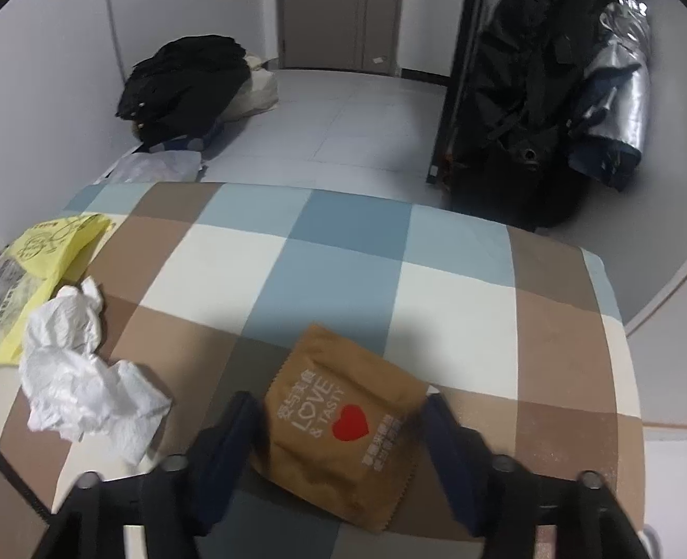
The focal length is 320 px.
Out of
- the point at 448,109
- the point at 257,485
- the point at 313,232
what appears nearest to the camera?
the point at 257,485

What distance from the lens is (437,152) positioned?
2.894 ft

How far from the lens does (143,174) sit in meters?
0.788

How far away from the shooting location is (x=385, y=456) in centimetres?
10.3

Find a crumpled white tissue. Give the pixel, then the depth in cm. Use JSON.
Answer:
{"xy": [81, 371], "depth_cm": 8.9}

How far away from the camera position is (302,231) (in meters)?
0.177

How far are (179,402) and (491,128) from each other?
1.197 feet

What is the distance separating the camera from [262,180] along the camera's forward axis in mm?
966

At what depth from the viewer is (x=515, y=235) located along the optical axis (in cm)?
18.2

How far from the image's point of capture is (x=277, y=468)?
97 millimetres

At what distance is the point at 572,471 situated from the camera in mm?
94

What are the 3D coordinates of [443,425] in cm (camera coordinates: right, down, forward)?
(3.1, 4.4, 8.8)

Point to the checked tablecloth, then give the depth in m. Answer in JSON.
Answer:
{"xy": [348, 261], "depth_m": 0.164}

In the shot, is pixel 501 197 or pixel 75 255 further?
pixel 501 197

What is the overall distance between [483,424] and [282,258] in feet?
0.407

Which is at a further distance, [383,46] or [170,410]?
[383,46]

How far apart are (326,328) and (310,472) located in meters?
0.059

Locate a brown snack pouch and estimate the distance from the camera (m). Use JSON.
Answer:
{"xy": [341, 426], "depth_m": 0.108}

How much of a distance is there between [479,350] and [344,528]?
94mm

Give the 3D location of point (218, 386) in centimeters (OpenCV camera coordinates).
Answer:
(-5.2, 4.3, 12.1)
